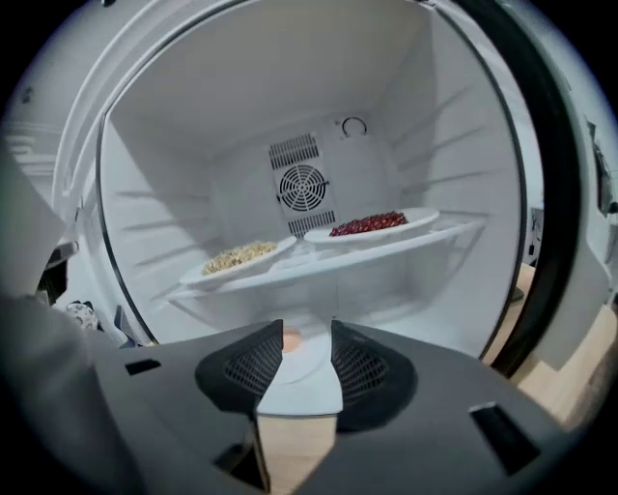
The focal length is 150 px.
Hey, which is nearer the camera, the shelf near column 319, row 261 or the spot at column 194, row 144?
shelf near column 319, row 261
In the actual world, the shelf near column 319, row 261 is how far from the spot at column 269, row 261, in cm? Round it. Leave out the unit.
5
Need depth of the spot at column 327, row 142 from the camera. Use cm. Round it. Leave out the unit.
23
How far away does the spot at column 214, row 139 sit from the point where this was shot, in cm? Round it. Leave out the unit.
20
